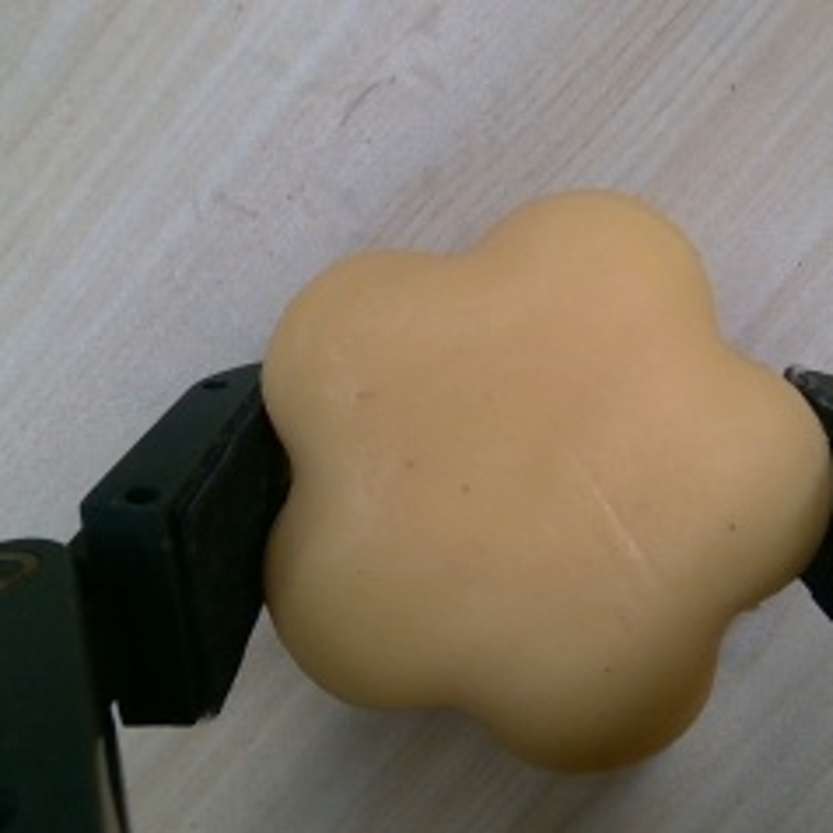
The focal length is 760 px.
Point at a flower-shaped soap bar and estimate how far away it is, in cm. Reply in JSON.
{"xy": [561, 498], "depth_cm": 7.6}
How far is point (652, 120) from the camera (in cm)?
12.4
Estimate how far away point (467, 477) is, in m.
0.077
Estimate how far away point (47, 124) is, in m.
0.124
